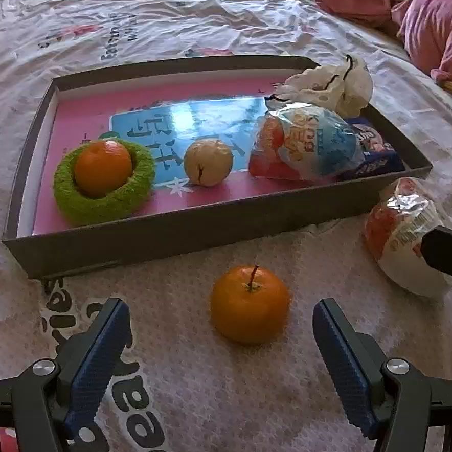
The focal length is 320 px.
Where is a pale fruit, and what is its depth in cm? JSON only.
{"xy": [207, 159], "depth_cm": 19.9}
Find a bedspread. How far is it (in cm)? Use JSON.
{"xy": [255, 447], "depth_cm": 11.7}
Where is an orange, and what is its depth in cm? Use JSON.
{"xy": [102, 168], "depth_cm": 18.5}
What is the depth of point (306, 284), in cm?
17.0
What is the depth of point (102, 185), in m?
0.185
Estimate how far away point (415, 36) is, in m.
0.542
